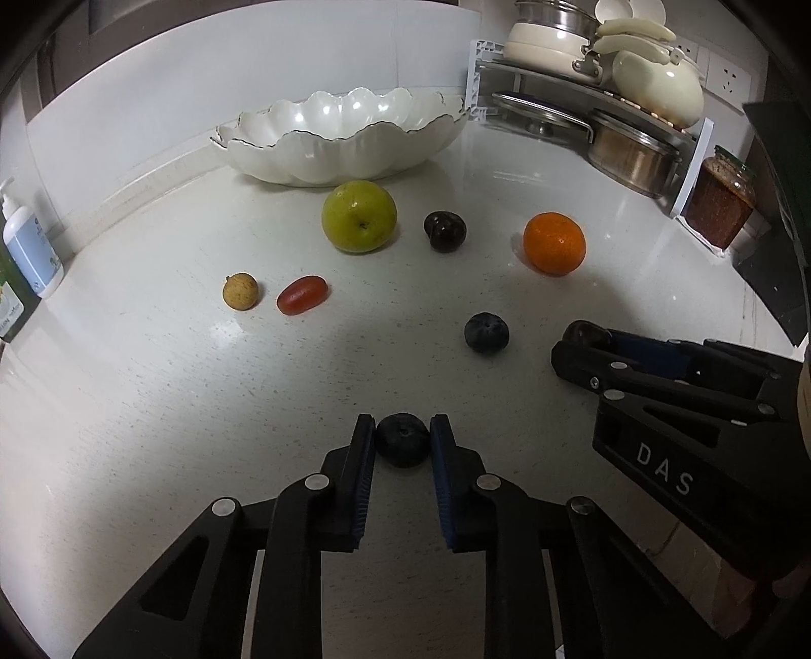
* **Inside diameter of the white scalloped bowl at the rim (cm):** 27.0 centimetres
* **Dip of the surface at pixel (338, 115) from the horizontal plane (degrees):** 49°
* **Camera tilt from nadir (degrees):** 39°
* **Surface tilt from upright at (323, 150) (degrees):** 26°
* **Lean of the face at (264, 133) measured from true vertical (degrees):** 35°
